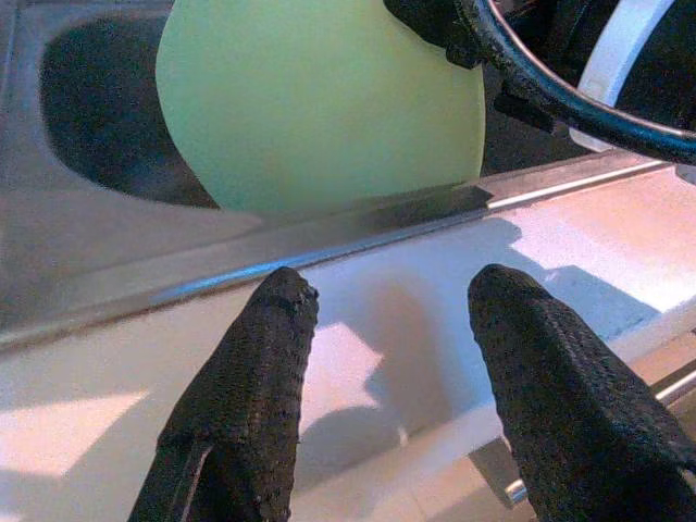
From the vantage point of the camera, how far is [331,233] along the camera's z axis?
16.7 cm

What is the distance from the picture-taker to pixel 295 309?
8.5 cm

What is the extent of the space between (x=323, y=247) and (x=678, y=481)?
0.124 m

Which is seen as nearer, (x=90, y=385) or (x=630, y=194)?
(x=90, y=385)

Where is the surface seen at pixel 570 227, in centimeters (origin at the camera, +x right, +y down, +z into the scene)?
(9.7, -1.4, 19.5)

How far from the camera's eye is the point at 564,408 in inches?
2.45

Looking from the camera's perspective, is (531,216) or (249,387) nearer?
(249,387)

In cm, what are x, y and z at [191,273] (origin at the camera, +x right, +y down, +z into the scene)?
(-5.3, 0.4, 14.5)

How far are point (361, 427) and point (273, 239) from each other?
7.6cm

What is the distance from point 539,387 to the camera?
68 millimetres

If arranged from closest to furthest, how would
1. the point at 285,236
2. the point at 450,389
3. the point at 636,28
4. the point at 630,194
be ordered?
1. the point at 636,28
2. the point at 450,389
3. the point at 285,236
4. the point at 630,194

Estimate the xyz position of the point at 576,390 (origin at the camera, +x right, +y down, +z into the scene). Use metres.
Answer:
(0.032, 0.018, 0.062)

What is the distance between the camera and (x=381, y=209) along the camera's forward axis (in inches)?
7.01

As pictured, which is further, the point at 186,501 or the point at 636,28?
the point at 636,28

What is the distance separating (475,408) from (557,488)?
0.058 m

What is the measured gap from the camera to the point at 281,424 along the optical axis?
70 millimetres

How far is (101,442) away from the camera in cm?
10.7

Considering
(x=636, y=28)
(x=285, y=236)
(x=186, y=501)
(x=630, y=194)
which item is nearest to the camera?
(x=186, y=501)

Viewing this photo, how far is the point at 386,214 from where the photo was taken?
0.580 ft

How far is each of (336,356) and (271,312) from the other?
53 millimetres

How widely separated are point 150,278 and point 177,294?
12mm

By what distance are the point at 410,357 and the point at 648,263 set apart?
0.413ft

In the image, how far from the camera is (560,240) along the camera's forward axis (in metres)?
0.187
